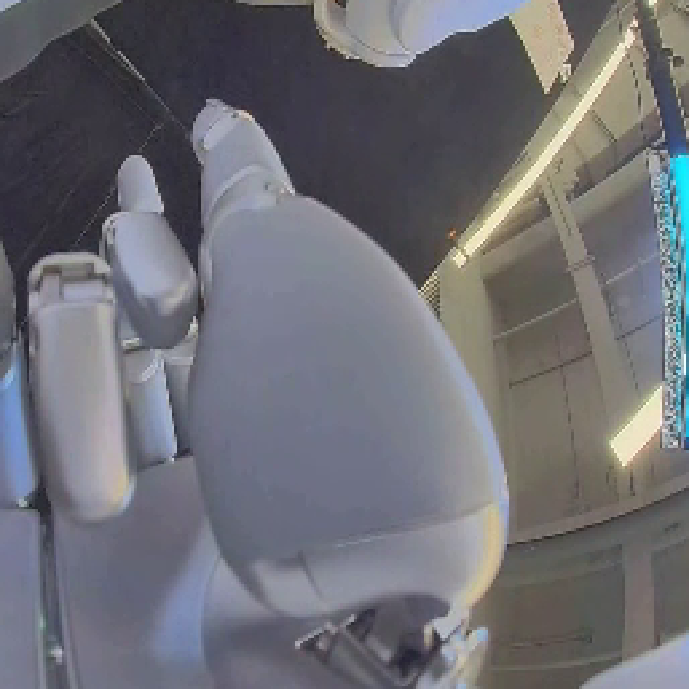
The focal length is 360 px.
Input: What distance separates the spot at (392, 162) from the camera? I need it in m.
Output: Roughly 1.08 metres from the viewpoint.
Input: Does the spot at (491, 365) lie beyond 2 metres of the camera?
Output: yes
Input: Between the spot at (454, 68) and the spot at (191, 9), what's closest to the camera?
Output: It looks like the spot at (191, 9) is nearer.
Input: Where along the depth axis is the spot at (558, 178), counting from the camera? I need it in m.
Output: Close to 2.72 metres.
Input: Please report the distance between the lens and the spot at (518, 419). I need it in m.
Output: It's 2.88 metres away.
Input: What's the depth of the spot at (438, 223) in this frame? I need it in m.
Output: Looks like 1.23 metres.
